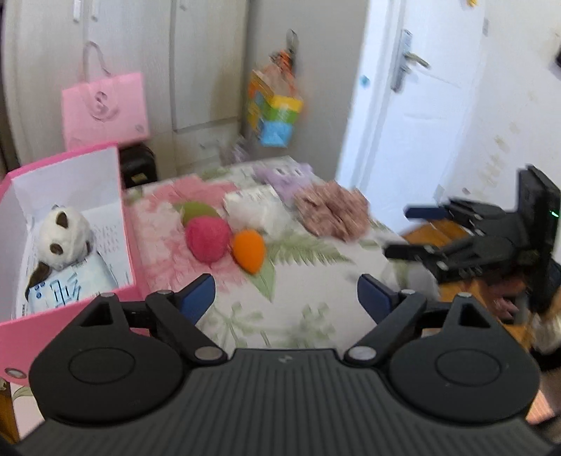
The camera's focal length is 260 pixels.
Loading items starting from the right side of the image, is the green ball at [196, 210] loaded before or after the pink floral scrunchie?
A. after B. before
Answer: A
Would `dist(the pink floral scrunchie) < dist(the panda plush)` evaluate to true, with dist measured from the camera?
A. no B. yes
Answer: A
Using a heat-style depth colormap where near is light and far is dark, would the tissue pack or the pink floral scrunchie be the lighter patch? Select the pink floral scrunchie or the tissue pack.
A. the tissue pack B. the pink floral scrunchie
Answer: A
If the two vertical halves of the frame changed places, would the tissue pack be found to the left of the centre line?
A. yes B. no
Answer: B
